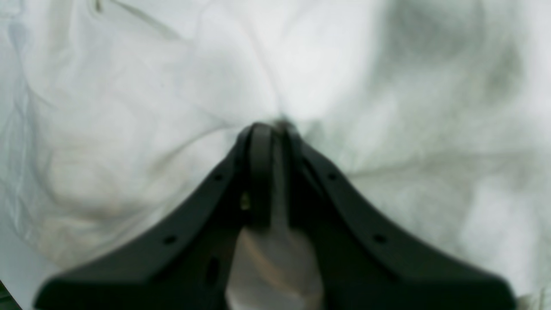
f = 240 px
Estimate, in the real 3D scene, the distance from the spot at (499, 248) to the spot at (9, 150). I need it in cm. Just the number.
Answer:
31.1
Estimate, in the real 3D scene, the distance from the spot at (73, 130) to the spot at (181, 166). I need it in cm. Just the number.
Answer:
8.2
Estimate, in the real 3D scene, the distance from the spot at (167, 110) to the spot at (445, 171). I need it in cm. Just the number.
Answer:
13.9
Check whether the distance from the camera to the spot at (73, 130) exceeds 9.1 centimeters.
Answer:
yes
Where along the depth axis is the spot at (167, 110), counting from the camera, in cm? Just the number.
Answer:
12.9
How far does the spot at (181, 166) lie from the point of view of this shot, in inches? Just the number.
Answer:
5.2
